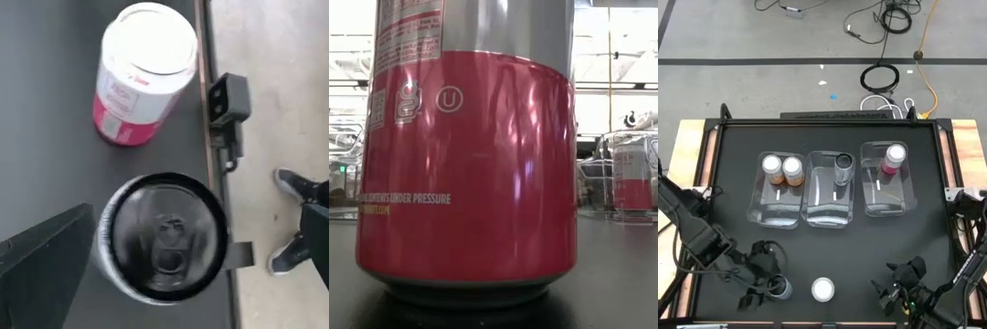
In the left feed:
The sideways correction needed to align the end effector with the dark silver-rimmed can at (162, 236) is 1.5 cm left.
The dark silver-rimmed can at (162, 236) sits 11.3 cm from the camera.
